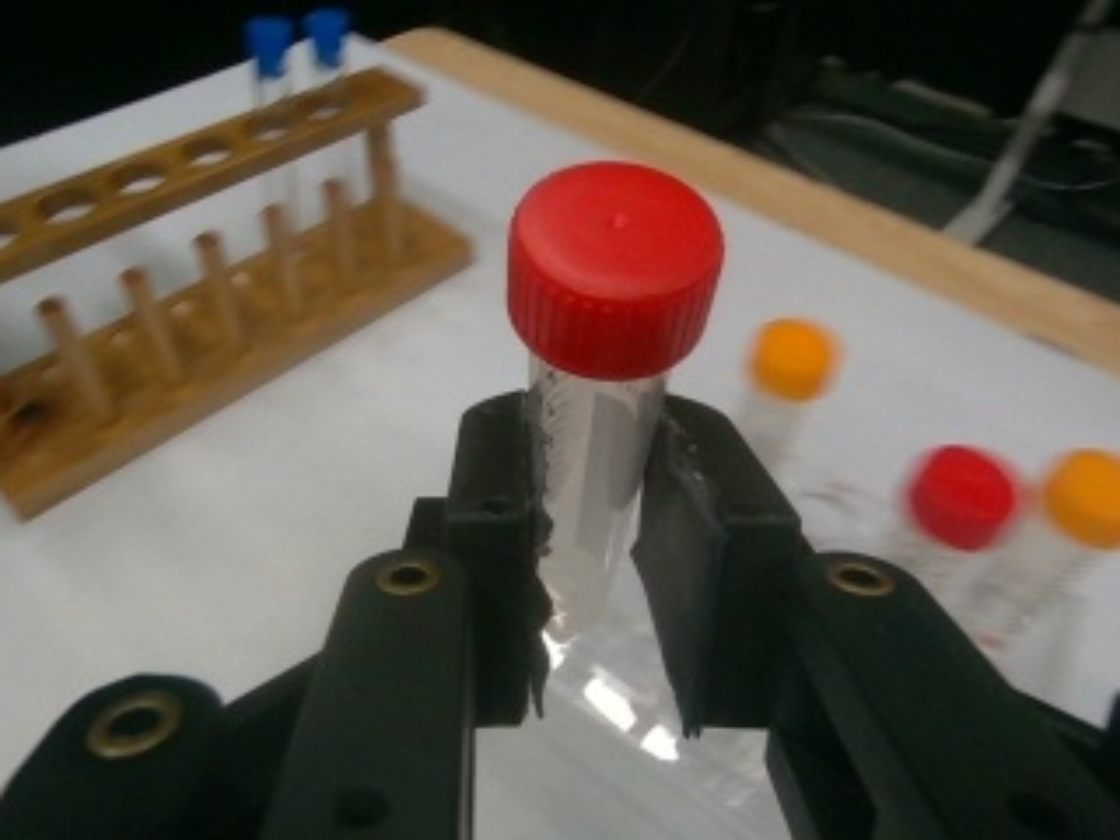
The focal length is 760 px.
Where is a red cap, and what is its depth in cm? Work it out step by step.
Location: (614, 229)
Edges: (594, 377), (629, 166)
Apparent span = √((629 − 594)² + (377 − 166)²) = 214 px
Real span ≈ 1.7 cm
Depth = focal length × real span ÷ apparent span = 760 × 1.7 ÷ 214 = 6.0 cm
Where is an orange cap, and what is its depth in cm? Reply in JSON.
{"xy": [1100, 488], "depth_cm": 16.2}
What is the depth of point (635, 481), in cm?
9.1
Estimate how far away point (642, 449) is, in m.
0.09
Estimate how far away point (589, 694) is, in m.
0.25
